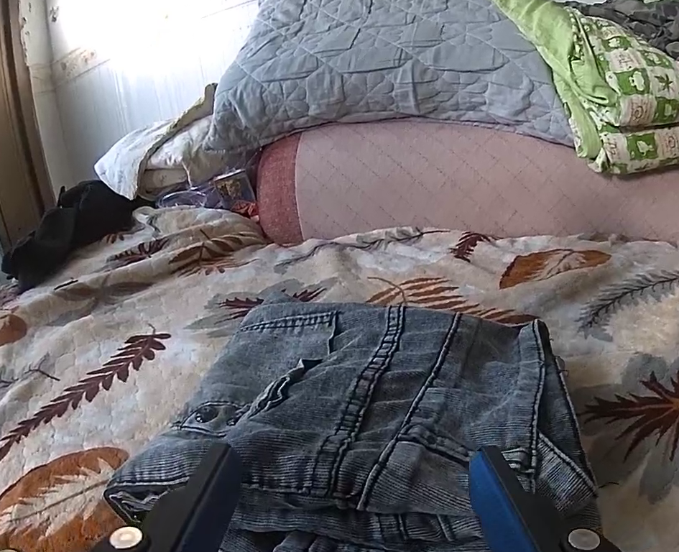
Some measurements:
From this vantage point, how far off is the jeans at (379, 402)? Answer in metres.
0.231 metres.
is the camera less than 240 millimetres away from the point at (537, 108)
No.
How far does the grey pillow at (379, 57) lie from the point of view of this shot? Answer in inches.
23.9 inches.
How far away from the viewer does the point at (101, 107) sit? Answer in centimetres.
111.5 centimetres.
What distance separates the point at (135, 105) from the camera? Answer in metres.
1.082 metres.
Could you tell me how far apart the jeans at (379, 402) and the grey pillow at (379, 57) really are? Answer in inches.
21.6 inches.
